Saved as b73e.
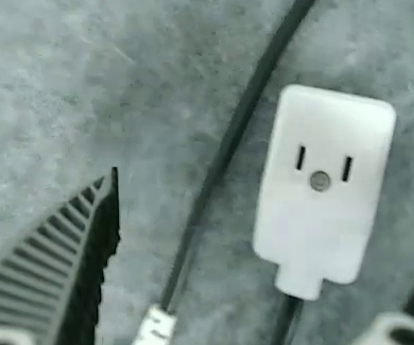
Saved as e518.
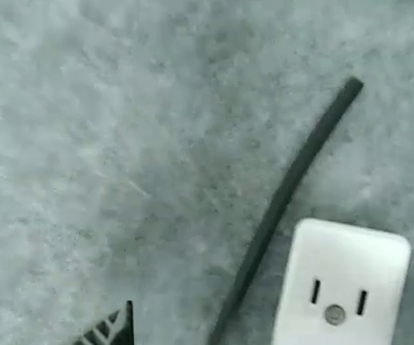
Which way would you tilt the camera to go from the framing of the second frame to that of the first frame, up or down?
down
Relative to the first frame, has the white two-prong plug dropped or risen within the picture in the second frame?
dropped
